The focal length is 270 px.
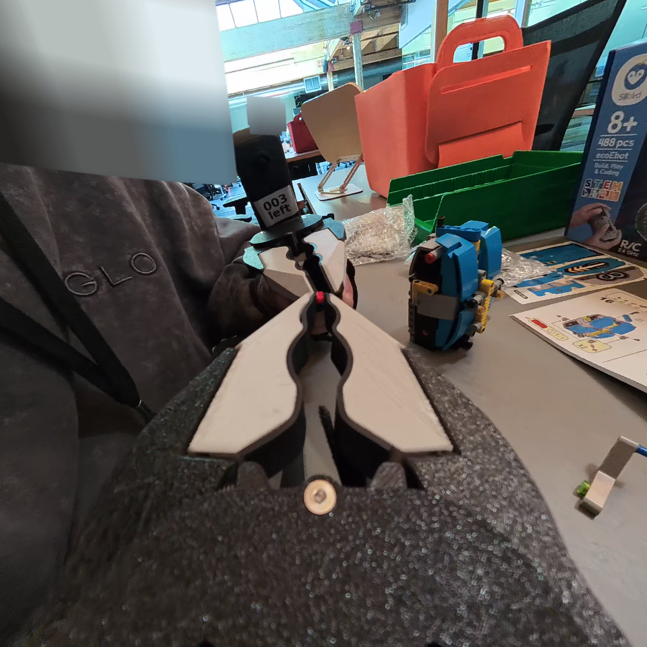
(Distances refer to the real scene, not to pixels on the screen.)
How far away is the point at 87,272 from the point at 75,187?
8.2 centimetres

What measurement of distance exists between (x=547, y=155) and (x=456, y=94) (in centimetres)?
20.4

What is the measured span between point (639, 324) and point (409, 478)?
13.73 inches

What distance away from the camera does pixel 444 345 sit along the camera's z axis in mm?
268

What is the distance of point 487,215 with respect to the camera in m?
0.429

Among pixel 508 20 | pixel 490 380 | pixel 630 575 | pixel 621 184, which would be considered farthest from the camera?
pixel 508 20

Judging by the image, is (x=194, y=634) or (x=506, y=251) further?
(x=506, y=251)

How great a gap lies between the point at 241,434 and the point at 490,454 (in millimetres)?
59

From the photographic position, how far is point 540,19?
3919mm

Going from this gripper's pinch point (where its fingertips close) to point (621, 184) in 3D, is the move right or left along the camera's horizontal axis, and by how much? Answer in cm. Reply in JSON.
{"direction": "right", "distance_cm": 37.8}

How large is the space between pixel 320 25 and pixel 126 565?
7176mm

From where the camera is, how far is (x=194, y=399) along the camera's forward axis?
0.076m

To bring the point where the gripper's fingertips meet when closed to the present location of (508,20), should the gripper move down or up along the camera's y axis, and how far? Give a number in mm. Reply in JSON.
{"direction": "up", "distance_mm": 535}

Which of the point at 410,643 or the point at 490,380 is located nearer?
the point at 410,643

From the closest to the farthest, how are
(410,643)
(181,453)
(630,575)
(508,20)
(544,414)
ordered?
(410,643), (181,453), (630,575), (544,414), (508,20)

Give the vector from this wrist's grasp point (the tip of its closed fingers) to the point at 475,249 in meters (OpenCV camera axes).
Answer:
(0.126, -0.046, 0.072)

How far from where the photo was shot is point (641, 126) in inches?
12.11

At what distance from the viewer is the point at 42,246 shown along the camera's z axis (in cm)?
19.8

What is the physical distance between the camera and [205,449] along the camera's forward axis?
6.4 centimetres

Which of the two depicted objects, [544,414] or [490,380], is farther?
[490,380]

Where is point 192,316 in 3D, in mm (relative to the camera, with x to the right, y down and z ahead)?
(-179, -10, 369)

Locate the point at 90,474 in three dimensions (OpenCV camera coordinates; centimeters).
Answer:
(-16.1, 10.4, 18.8)

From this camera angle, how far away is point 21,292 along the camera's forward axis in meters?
0.169

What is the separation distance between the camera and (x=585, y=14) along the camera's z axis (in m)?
0.825

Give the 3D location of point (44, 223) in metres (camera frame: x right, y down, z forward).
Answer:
(-0.214, -0.077, 0.208)

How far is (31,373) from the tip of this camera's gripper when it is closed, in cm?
18.0

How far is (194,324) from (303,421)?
1.107 ft
